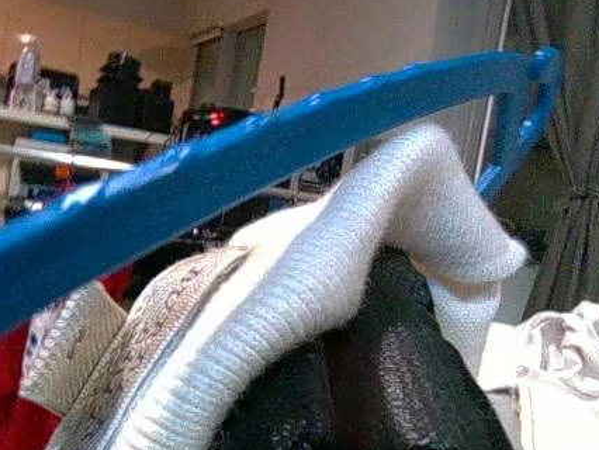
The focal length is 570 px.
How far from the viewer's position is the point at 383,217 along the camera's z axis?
0.07 meters

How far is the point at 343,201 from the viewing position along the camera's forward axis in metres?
0.07

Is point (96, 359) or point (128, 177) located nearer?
point (128, 177)

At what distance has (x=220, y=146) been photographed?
54mm

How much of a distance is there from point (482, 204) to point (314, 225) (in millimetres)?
33

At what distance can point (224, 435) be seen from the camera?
0.06m

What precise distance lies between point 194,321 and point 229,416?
0.01 meters

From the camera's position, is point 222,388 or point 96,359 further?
point 96,359

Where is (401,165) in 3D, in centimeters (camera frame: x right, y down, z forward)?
(1.3, -0.8, 7.3)

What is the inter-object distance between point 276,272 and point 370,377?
15 mm

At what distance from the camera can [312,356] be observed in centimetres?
6.4

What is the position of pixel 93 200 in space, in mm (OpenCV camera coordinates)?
(-19, -2, 50)

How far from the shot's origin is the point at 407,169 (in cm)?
7.3

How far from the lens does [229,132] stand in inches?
2.17

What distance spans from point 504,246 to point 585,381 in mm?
672

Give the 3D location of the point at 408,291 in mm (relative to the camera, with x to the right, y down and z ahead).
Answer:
(15, 9, 77)

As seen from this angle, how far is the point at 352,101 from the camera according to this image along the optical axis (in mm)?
63

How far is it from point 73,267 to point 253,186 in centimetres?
1.9

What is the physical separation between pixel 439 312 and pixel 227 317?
4.3 cm

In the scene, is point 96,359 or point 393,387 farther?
point 96,359

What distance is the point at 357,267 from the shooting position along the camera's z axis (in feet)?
0.22
